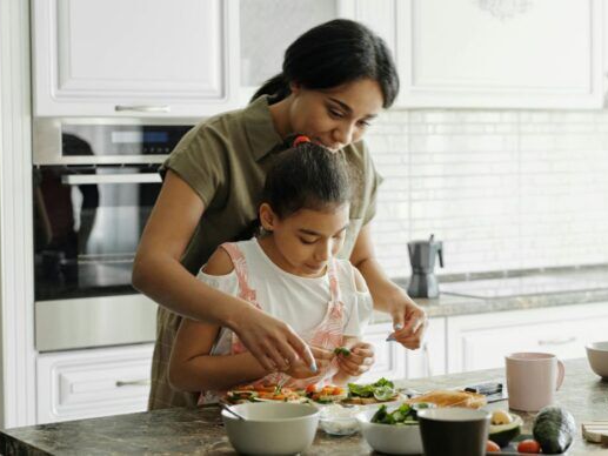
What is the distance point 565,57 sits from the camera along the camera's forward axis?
4.34m

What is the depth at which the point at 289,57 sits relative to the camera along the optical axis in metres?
2.25

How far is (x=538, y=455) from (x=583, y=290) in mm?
2559

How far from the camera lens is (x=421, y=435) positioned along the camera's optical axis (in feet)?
5.09

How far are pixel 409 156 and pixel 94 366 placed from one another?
5.24 ft

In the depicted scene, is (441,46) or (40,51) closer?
(40,51)

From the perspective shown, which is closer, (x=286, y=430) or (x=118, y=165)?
(x=286, y=430)

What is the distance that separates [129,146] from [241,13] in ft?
1.92

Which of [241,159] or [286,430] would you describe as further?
[241,159]

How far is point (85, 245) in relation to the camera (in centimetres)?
354

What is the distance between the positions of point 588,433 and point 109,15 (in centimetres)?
214

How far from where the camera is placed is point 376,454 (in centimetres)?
172

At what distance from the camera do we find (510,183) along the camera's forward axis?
4.78m

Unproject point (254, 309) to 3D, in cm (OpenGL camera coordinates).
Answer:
(-8, -13, -194)

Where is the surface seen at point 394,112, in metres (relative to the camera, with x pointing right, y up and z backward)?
(0.34, 0.43, -4.41)

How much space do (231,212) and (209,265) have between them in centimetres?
15

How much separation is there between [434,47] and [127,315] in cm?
141

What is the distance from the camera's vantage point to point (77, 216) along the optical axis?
351 cm

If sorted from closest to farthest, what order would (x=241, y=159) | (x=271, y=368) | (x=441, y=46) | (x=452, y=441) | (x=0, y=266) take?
(x=452, y=441)
(x=271, y=368)
(x=241, y=159)
(x=0, y=266)
(x=441, y=46)

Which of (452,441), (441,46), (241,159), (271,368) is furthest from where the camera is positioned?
(441,46)

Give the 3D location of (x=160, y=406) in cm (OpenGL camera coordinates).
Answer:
(-28, -35, -234)

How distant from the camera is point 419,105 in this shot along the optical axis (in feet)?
13.3

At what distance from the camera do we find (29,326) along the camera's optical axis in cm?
341
